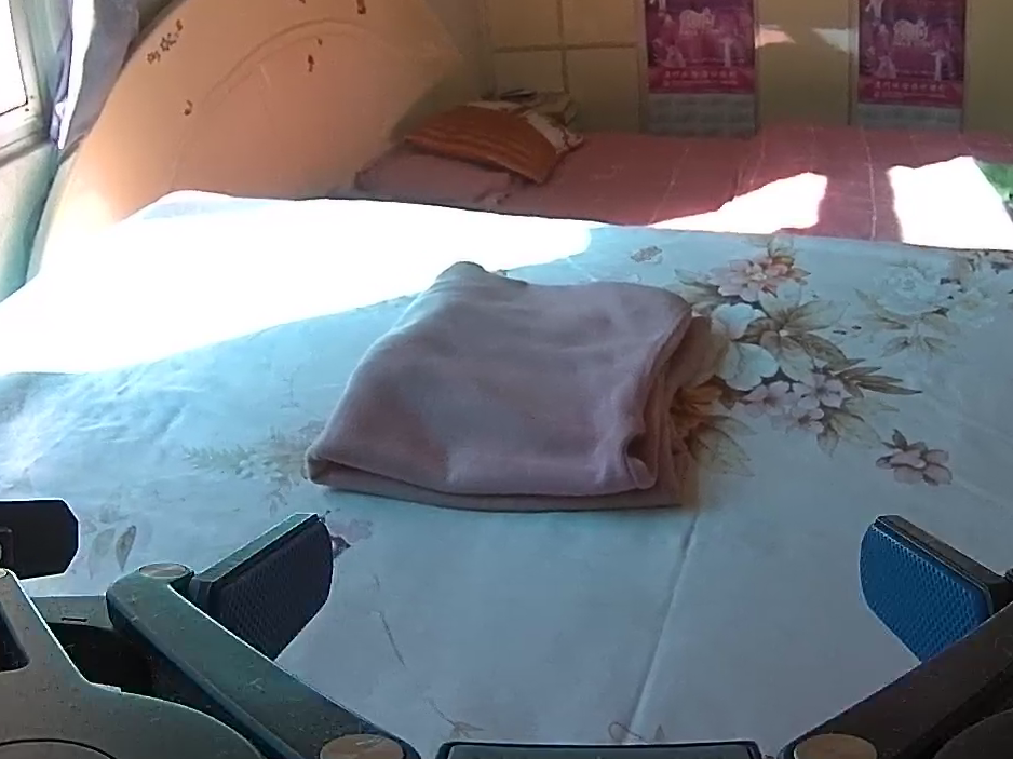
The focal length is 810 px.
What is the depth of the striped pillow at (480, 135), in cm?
227.2
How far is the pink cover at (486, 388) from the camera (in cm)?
56.8
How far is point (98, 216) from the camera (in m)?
1.166
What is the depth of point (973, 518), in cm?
44.7
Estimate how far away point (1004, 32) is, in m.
2.444
